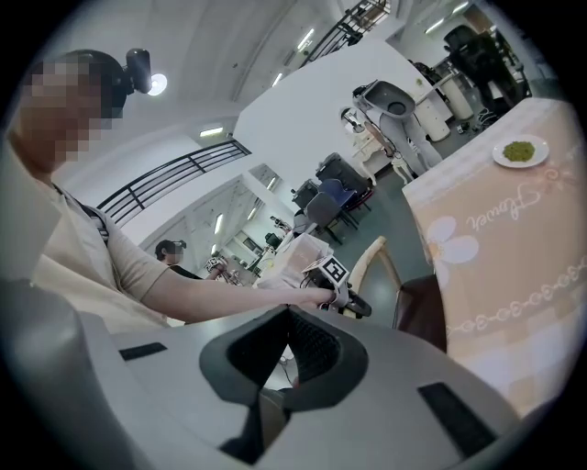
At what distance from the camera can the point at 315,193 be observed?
2.89 m

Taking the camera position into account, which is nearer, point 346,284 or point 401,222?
point 346,284

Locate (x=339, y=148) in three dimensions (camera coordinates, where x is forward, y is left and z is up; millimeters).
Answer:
(2560, -1055, 1898)

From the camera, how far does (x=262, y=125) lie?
2888 mm

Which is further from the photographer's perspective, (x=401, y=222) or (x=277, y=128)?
(x=277, y=128)

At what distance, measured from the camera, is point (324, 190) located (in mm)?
2302

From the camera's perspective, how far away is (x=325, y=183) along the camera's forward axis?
2.29 meters

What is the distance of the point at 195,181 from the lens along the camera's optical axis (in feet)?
7.71

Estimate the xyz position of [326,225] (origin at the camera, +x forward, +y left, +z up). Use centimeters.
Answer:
(188.3, -51.1, 16.8)

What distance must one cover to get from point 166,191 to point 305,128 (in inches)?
125.05

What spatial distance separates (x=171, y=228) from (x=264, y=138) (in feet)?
10.10

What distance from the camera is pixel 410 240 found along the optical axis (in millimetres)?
1019

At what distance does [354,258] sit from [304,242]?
63.5 cm

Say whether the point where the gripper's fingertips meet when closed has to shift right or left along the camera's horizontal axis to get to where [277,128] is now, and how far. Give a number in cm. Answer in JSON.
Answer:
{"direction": "left", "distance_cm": 29.6}

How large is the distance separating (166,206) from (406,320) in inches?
122.39

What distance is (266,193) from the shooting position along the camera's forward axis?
3265mm

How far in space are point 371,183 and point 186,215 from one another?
3.98 m

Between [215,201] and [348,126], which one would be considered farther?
[215,201]

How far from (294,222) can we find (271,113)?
8.812 ft

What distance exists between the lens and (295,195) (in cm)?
303.4

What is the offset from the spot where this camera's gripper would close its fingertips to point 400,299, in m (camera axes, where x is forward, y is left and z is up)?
(0.351, -0.464, -0.205)

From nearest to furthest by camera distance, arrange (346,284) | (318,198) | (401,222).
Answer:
1. (346,284)
2. (401,222)
3. (318,198)

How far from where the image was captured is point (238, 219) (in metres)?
5.08

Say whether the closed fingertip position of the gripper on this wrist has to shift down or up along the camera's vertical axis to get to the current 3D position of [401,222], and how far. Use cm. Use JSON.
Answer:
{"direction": "up", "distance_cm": 21.3}

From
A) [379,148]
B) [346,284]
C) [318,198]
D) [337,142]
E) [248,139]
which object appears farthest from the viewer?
[248,139]

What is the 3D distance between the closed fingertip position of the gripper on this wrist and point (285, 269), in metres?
1.14

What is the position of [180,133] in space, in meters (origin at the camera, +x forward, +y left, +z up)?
(2.695, 3.050, 2.888)
